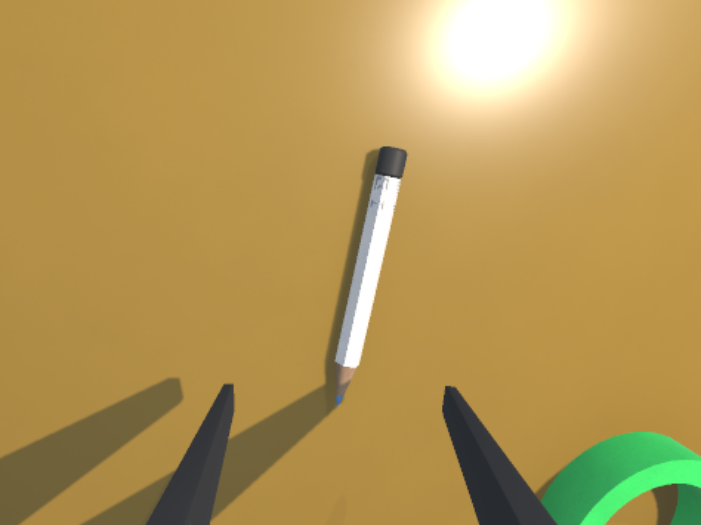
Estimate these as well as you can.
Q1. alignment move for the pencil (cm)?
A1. right by 1.3 centimetres, up by 3.5 centimetres

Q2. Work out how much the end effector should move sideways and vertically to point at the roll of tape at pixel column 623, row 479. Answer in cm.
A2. right by 13.2 centimetres, down by 6.8 centimetres

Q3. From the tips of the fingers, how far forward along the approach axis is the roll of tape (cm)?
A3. 2.9 centimetres

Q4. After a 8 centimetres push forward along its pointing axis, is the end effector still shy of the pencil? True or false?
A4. false

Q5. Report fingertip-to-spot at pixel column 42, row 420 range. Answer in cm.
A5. 11.7 centimetres

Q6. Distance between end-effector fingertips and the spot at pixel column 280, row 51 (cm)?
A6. 12.2 centimetres

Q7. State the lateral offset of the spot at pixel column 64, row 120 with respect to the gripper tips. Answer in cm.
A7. left by 9.2 centimetres

